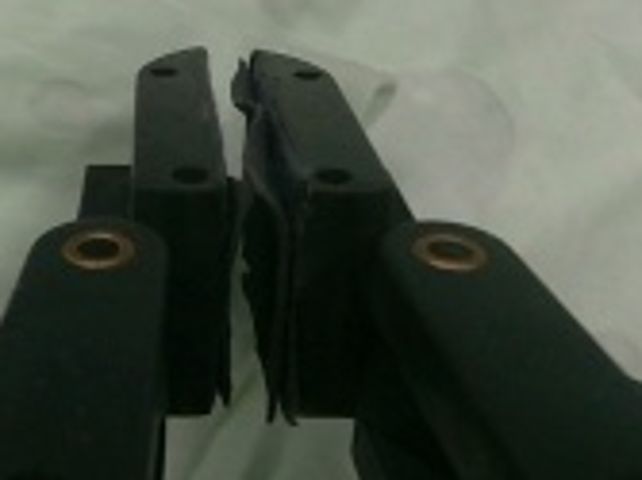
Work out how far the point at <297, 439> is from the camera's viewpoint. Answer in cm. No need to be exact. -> Maybe 11 cm.
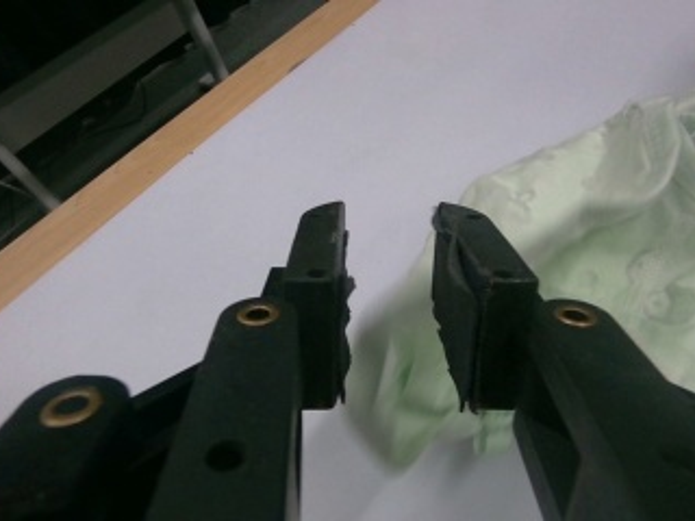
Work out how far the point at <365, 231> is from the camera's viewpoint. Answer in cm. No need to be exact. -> Maybe 27 cm.
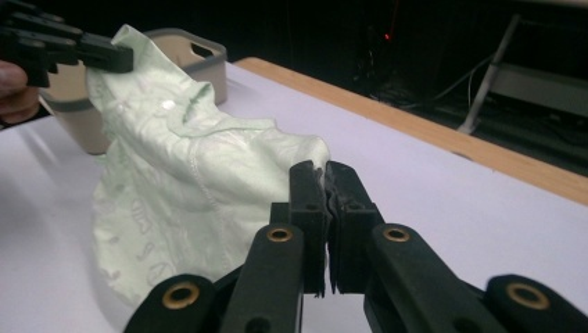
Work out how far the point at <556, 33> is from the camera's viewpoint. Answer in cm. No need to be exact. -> Maybe 129 cm.
